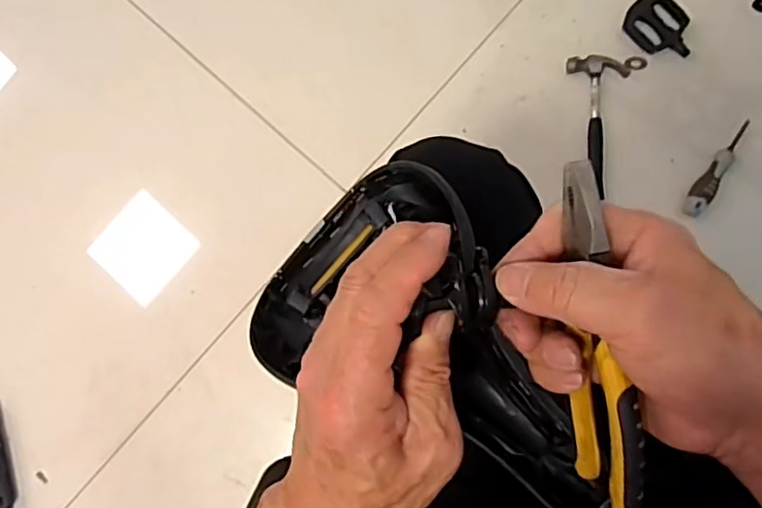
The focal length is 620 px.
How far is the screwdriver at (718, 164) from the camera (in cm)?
94.6
